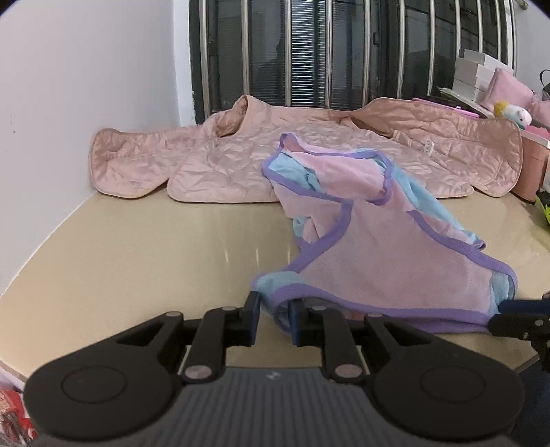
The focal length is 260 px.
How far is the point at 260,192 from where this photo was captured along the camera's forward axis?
0.335 m

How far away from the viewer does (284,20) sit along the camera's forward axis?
1.988 feet

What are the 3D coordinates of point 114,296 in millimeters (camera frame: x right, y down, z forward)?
(-145, 56, 197)

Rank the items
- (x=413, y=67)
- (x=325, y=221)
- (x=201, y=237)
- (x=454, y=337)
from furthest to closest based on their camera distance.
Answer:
(x=413, y=67)
(x=201, y=237)
(x=325, y=221)
(x=454, y=337)

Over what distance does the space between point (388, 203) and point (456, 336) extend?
0.197m

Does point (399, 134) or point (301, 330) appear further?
point (399, 134)

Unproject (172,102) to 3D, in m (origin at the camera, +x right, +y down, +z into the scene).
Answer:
(-0.355, -0.457, 0.763)

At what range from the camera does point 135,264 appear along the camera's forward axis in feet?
0.762

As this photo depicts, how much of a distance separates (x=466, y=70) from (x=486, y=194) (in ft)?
1.929

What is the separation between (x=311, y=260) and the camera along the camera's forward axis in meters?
0.194

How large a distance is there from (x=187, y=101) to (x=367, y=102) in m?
0.643

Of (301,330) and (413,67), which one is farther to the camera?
(413,67)

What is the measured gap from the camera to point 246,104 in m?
0.690

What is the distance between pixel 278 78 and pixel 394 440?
35.68 inches

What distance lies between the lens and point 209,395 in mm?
50

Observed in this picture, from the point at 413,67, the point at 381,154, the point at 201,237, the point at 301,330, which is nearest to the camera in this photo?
the point at 301,330

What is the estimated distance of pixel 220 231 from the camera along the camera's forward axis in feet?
0.911

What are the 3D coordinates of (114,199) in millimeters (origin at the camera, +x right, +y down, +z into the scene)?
(-262, -58, 364)

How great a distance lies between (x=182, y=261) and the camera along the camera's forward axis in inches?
9.37

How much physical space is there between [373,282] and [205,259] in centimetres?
15.2

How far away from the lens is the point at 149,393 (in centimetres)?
4.7

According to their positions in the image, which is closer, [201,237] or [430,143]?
[201,237]

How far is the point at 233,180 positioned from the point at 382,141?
43.3 cm
